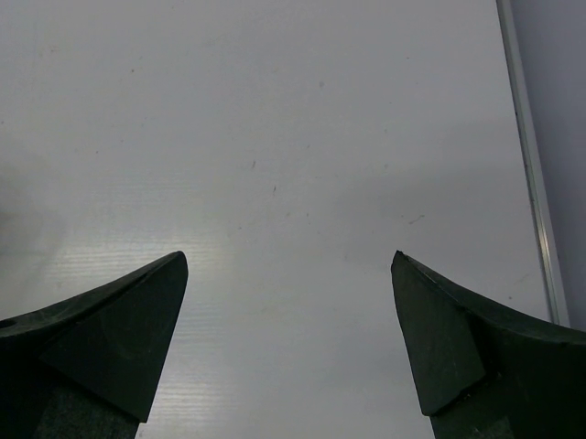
I'd like the distance from the camera to the surface at (152,80).
A) 68.9 in
B) 33.3 in
C) 16.1 in
Answer: C) 16.1 in
How far from the camera would you say the surface at (50,308) is?
A) 1.3 in
B) 5.9 in
C) 2.1 in
D) 3.5 in
Answer: D) 3.5 in
Tell me how far into the scene the surface at (211,208) sits, measured from the camera.
A) 6.8 in
B) 14.9 in
C) 10.1 in
Answer: B) 14.9 in
Say the depth of the surface at (138,109).
A) 23.9 in
B) 15.8 in
Answer: B) 15.8 in
What's the distance to the surface at (344,411) from the camera position?
A) 107.8 in
B) 53.7 in
C) 13.3 in
D) 26.7 in
Answer: C) 13.3 in
From this vantage point, how far off is the surface at (85,356)?
A) 3.2 in
B) 1.5 in
C) 0.3 in
D) 0.7 in
Answer: A) 3.2 in
